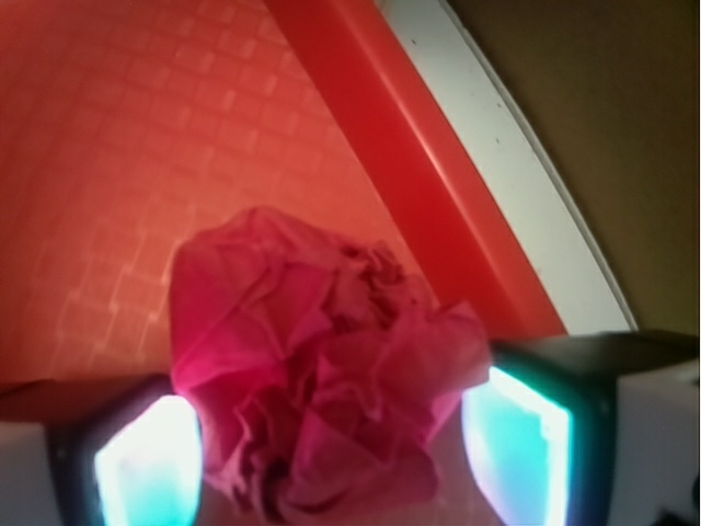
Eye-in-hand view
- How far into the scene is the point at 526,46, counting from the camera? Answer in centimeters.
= 10.5
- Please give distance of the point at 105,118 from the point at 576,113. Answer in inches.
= 5.0
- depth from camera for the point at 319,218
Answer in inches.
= 3.5
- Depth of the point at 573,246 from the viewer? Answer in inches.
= 4.5
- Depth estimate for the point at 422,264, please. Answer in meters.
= 0.091
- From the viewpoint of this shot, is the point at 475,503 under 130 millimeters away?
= Yes
